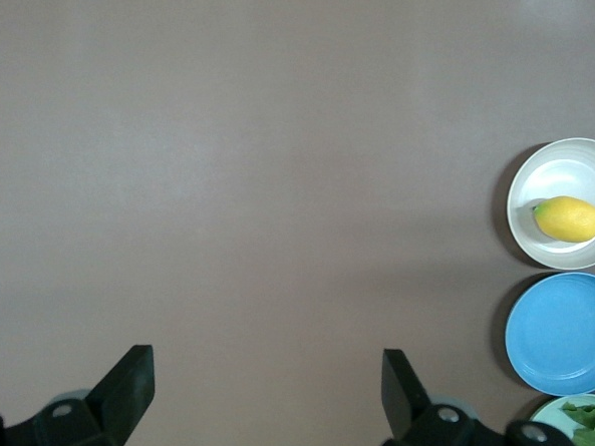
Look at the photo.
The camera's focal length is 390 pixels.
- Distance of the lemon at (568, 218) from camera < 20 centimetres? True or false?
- False
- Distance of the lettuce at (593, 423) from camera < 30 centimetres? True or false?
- False
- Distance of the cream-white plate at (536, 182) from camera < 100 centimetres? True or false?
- True
